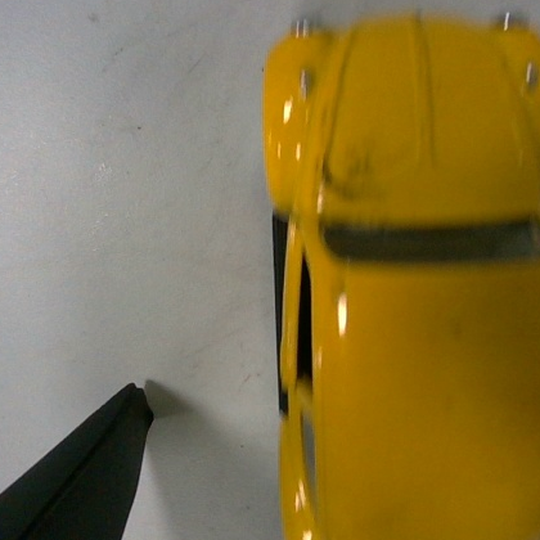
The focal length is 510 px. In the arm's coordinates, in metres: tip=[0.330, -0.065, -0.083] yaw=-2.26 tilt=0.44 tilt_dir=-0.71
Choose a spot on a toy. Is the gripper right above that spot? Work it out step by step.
Toy: pixel (426, 297)
Where the gripper would land: (331, 392)
Error right in the picture ≈ 0.008 m
Error up in the picture ≈ 0.023 m
Picture right, in the arm's axes = (cos(yaw), sin(yaw)) = (cos(-2.26), sin(-2.26)) = (-0.636, -0.772)
Picture up, in the arm's axes = (-sin(yaw), cos(yaw)) = (0.772, -0.636)
Move = error right × picture right + error up × picture up = 0.008 × (-0.636, -0.772) + 0.023 × (0.772, -0.636) = (0.013, -0.021) m
New position = tip + move = (0.330, -0.065) + (0.013, -0.021) = (0.343, -0.086) m
Distance to move = √(0.013² + (-0.021)²) = 0.025 m
Lined up (within 0.02 m)? 0.025 ≥ 0.02, so no
